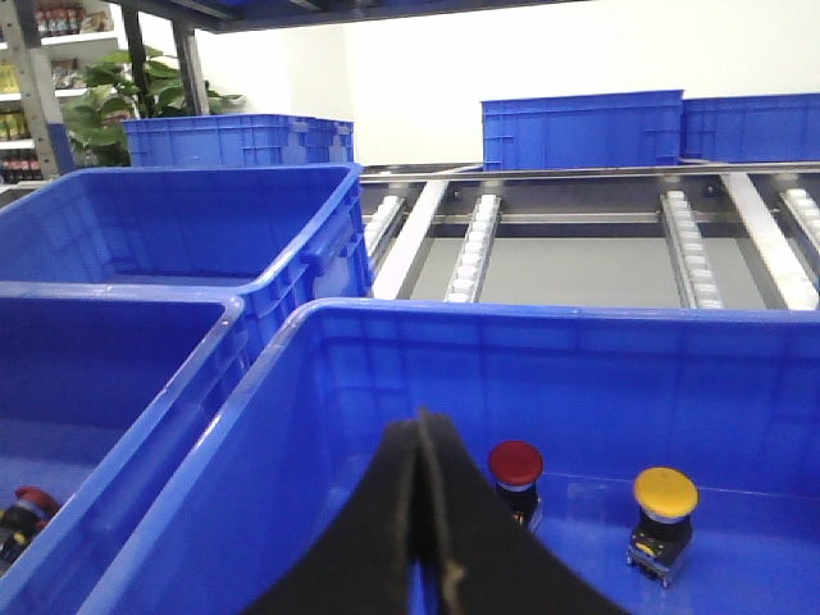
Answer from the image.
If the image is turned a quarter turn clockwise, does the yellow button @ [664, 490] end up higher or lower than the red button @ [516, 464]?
lower
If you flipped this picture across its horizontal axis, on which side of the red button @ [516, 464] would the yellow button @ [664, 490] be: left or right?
right
